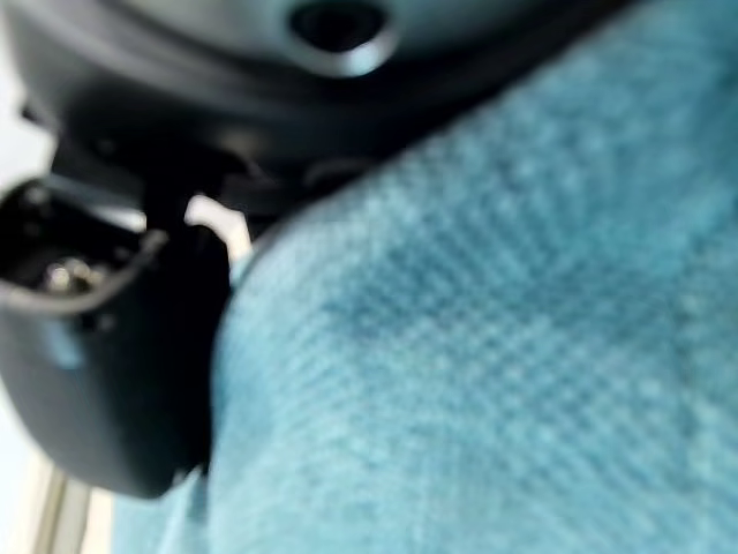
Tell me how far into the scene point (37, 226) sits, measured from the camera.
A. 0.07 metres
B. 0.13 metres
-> A
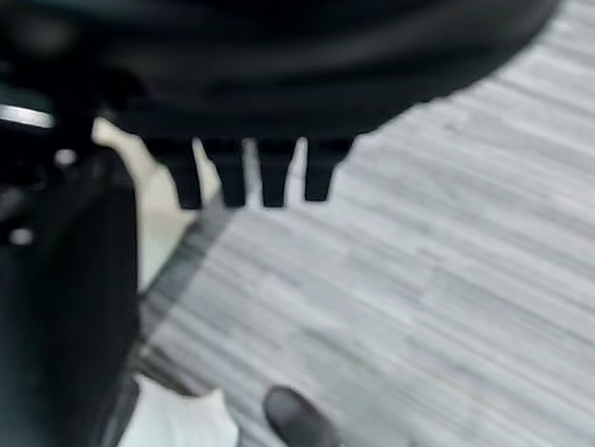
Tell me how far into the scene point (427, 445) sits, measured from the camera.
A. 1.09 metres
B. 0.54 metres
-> B
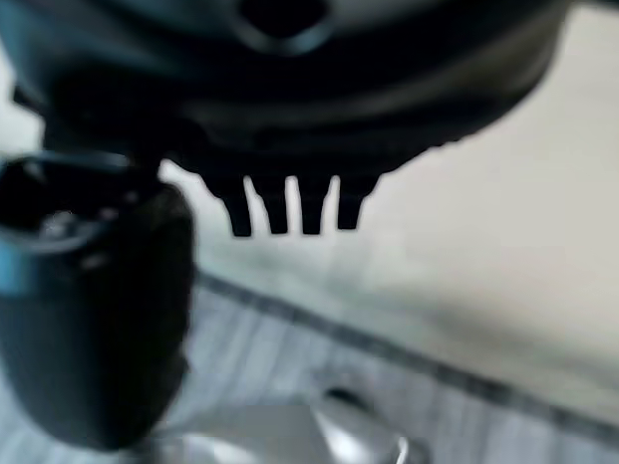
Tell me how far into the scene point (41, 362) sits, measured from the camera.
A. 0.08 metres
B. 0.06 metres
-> A
